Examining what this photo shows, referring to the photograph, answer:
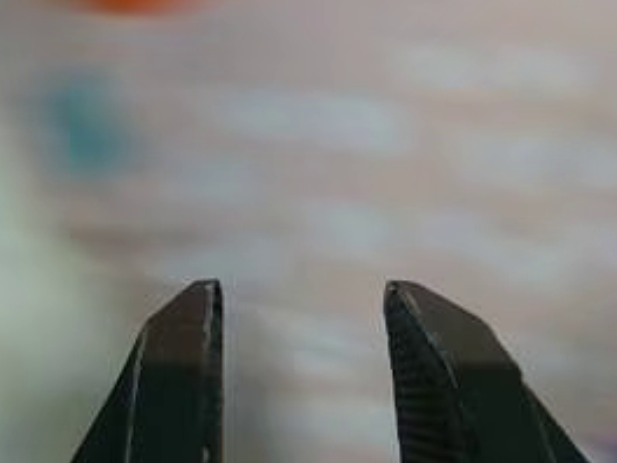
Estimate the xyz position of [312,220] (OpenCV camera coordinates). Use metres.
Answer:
(0.000, -0.003, 0.227)

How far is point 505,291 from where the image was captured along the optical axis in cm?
21.9

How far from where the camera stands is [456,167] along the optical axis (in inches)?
8.70

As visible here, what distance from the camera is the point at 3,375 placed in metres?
0.258

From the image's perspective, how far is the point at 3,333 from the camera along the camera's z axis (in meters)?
0.261

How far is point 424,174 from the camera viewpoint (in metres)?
0.221

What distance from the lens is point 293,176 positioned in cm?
22.9

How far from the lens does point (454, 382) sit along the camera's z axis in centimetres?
9.1

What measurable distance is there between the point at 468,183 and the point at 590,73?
0.039 metres

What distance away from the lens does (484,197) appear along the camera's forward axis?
22.0 cm

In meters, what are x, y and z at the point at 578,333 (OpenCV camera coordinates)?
(0.061, 0.023, 0.222)

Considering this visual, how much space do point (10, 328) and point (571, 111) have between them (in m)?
0.159

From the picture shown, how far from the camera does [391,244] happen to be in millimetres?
221

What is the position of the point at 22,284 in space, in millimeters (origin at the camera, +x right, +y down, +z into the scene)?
(-82, 15, 267)

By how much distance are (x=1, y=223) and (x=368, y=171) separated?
0.115m
